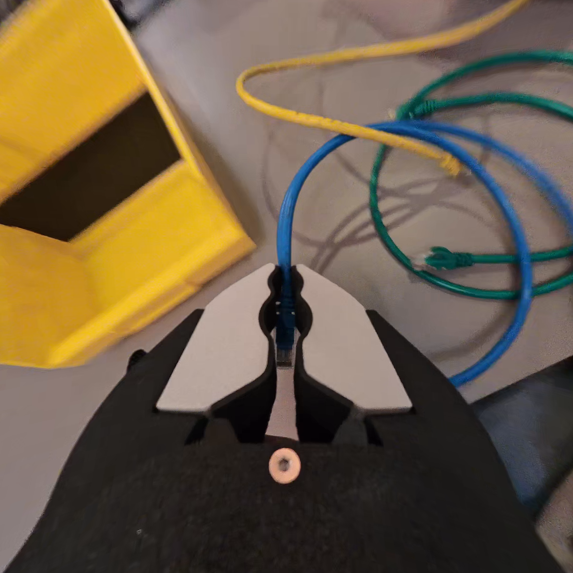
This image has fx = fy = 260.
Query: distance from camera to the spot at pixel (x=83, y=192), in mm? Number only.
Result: 264
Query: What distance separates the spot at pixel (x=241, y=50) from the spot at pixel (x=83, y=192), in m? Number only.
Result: 0.240
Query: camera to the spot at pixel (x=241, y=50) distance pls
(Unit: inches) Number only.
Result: 11.9
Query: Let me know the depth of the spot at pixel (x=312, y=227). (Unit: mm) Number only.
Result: 234
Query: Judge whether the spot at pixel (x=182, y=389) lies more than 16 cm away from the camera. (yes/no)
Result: No
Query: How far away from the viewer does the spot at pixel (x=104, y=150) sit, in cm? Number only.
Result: 23.8
